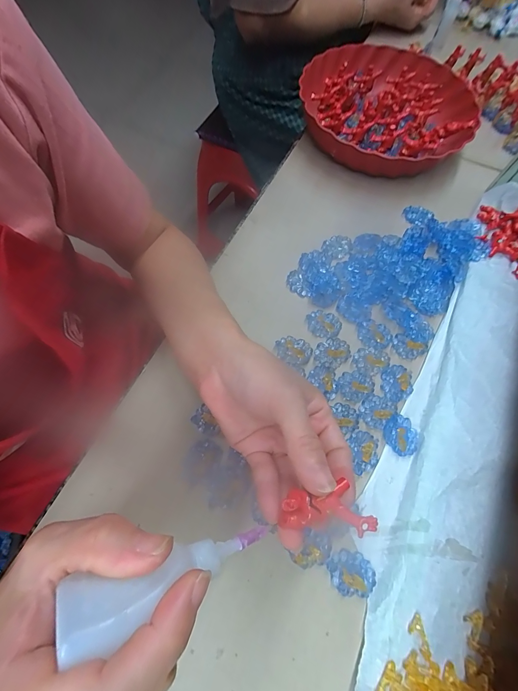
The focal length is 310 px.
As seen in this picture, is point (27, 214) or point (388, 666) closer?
point (27, 214)

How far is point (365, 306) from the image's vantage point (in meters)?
0.345

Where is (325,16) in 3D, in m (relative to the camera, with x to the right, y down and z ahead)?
(0.120, -0.592, 0.561)

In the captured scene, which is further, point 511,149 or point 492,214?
point 511,149

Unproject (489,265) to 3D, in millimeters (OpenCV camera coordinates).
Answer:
(271, -94, 365)

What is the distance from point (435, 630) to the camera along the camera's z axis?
0.232 m

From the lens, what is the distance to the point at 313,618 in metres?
0.243

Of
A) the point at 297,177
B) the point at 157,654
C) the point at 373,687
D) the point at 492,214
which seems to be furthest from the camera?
the point at 297,177

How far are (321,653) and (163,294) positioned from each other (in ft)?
1.031

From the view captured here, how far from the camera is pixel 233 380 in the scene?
0.660ft

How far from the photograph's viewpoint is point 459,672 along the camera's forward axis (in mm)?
221

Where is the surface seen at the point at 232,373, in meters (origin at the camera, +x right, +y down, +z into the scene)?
(-0.017, 0.018, 0.201)

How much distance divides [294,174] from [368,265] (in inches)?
7.54

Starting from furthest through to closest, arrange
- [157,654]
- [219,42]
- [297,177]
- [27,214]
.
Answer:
[219,42] → [297,177] → [27,214] → [157,654]

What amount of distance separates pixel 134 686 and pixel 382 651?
219 millimetres

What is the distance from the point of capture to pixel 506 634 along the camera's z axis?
229mm

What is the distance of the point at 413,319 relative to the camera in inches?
13.38

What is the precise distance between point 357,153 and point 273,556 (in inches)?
17.73

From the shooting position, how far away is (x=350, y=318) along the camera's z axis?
0.345 metres

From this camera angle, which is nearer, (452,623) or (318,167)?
(452,623)

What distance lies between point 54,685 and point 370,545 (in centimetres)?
24.1

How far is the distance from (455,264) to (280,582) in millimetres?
375

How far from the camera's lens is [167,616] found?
0.364ft
